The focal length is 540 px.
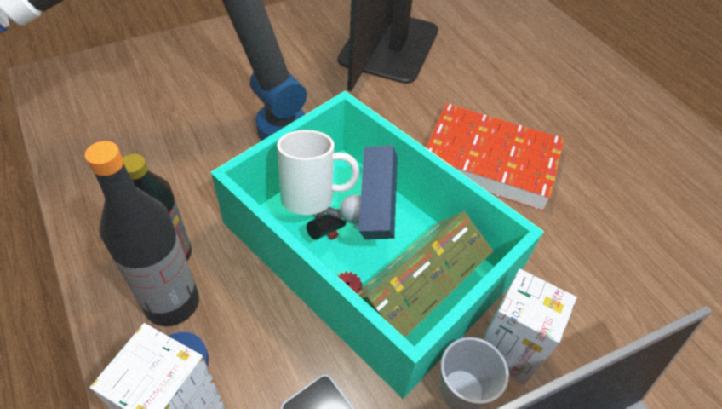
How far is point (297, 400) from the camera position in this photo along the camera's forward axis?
2.194 ft

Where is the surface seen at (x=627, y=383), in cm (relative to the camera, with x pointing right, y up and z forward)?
(29.5, -19.7, 59.2)

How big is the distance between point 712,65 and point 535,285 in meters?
2.390

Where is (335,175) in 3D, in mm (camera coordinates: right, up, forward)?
(-43, 48, 909)

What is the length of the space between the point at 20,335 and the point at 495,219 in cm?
138.8

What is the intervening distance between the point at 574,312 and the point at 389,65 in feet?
1.957

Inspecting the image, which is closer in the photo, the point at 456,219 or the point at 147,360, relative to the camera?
the point at 147,360

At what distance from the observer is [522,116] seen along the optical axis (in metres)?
1.033

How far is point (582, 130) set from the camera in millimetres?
1017

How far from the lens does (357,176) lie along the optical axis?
756 mm

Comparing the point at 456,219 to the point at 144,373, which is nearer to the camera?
the point at 144,373

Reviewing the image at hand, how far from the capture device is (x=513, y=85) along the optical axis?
3.573 ft

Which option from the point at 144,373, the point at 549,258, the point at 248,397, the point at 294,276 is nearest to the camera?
the point at 144,373

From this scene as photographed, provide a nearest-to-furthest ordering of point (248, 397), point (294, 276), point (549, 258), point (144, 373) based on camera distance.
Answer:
point (144, 373), point (248, 397), point (294, 276), point (549, 258)

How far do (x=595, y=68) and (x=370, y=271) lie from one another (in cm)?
70.8

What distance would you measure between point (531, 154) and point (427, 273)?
0.346 m

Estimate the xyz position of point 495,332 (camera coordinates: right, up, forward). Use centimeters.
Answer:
(16.4, -15.6, 65.4)

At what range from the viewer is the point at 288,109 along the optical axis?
890 millimetres

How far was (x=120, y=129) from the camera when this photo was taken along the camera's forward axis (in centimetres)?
95.4

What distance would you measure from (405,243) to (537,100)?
45.1 centimetres

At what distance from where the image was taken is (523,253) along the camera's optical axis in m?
0.693

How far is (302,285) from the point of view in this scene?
724mm
